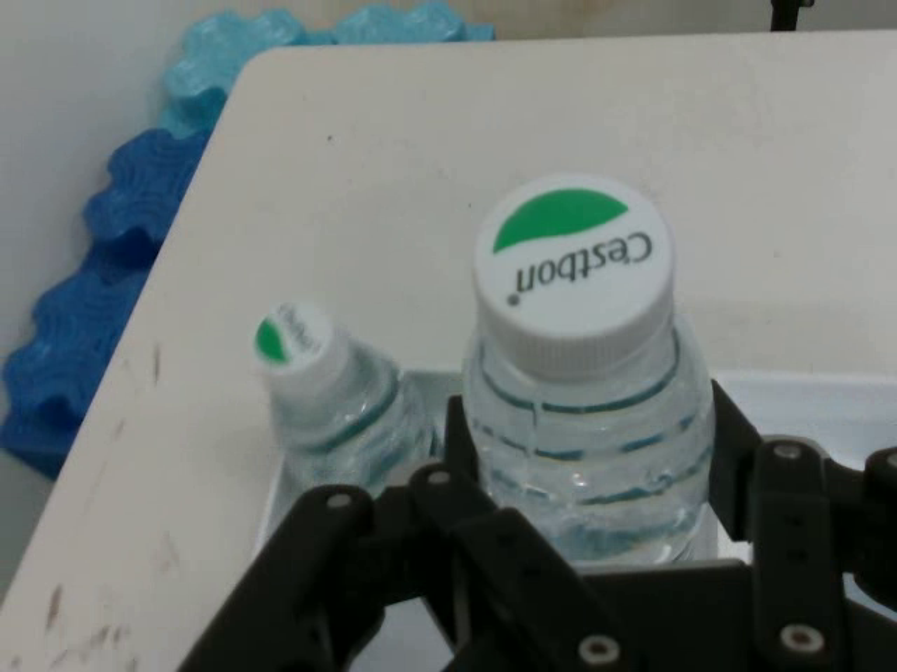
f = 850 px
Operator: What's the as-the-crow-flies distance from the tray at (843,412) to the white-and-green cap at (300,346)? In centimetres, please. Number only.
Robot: 24.5
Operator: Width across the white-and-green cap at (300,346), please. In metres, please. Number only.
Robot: 0.029
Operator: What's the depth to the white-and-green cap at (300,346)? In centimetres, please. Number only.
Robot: 28.8
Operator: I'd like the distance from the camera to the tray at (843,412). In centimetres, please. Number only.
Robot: 38.0
